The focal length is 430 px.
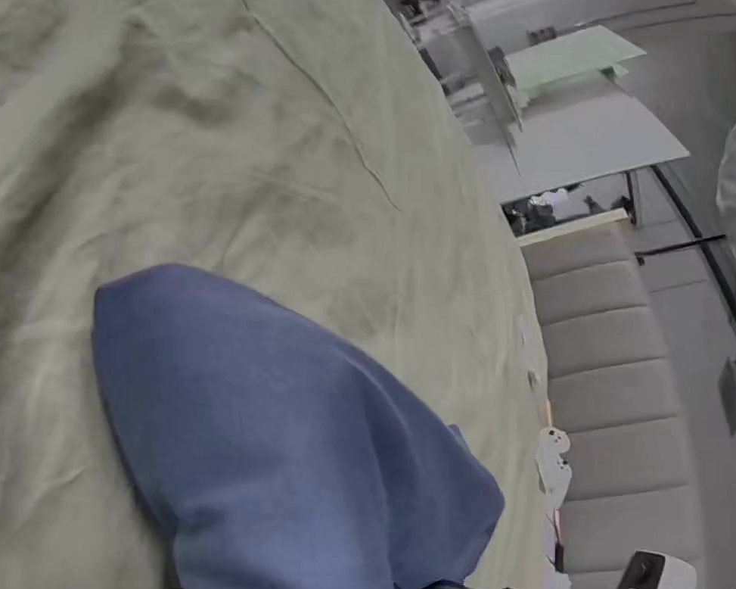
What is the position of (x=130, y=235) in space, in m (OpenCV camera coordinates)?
(-0.067, -0.020, 0.111)

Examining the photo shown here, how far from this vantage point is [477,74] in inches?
124.07

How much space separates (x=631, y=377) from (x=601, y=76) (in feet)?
12.664

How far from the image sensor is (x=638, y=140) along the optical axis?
264.1cm

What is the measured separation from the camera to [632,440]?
0.839 metres

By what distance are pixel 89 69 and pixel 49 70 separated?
0.015 m

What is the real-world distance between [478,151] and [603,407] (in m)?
2.985

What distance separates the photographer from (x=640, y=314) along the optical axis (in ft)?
3.302

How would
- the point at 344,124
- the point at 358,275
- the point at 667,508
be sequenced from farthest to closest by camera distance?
1. the point at 667,508
2. the point at 344,124
3. the point at 358,275

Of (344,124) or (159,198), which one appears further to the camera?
(344,124)

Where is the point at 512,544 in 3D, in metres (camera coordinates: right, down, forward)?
(0.179, 0.276, 0.425)

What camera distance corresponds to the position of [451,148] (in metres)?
0.707

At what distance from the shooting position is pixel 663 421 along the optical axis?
829mm

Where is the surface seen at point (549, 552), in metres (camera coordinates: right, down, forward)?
(0.358, 0.450, 0.661)

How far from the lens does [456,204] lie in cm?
56.7

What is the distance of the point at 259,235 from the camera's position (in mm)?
168

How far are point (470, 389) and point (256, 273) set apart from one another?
276 mm

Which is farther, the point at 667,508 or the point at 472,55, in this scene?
the point at 472,55

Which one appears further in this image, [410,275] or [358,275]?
[410,275]

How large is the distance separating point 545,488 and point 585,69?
4.042 m

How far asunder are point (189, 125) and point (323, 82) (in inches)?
6.34

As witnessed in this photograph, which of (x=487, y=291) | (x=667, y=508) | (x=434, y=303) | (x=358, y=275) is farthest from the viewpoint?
(x=667, y=508)

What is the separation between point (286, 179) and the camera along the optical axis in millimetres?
194
